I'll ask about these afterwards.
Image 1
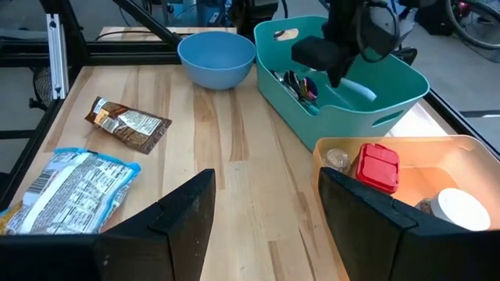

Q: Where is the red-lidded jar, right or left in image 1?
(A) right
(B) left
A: A
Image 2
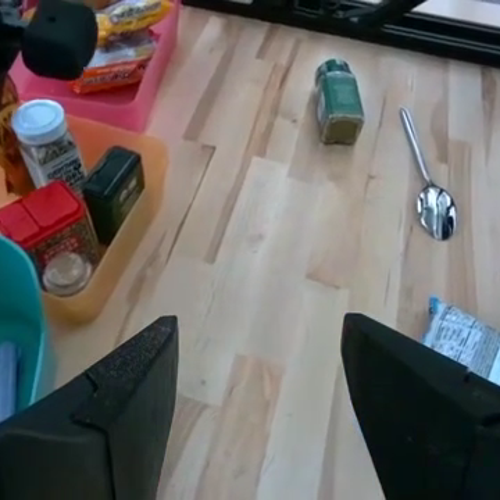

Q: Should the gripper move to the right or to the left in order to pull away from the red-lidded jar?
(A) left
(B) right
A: B
